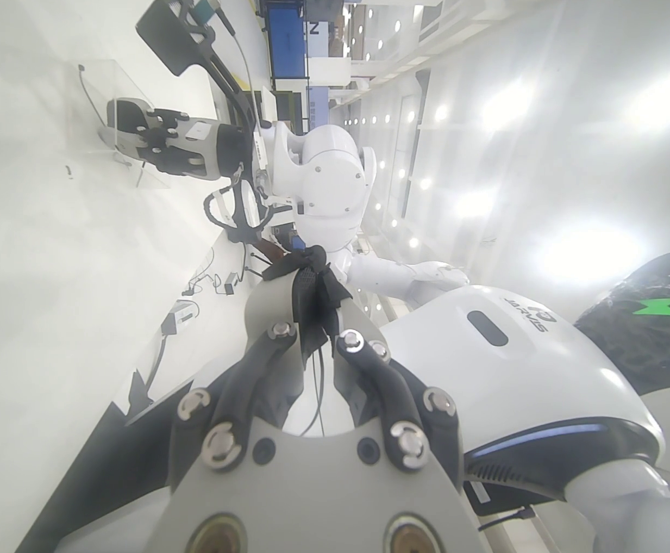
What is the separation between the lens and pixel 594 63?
2843mm

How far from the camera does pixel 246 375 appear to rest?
0.075m

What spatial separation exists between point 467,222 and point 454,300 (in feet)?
15.009

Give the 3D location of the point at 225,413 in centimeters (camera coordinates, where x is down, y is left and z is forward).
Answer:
(3.7, 2.9, 6.3)

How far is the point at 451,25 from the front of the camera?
3943 millimetres

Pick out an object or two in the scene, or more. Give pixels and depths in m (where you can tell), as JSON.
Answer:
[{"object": "black zip tie", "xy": [322, 374]}, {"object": "stand", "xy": [116, 80], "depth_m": 0.284}]

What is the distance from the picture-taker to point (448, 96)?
4520 mm

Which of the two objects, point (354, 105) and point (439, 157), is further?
point (354, 105)

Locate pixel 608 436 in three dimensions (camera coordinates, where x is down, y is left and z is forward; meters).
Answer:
(0.172, -0.293, 0.276)

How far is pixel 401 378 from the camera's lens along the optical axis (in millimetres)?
78

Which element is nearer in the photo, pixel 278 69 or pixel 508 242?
pixel 508 242

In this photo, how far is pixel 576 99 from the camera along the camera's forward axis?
2.995 m

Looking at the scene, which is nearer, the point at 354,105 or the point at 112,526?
the point at 112,526

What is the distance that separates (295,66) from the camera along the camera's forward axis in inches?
169.28

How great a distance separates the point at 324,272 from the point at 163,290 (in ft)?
1.099

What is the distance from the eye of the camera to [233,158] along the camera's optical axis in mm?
264

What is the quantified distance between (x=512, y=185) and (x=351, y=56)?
172.86 inches

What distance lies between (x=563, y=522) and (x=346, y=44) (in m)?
7.665
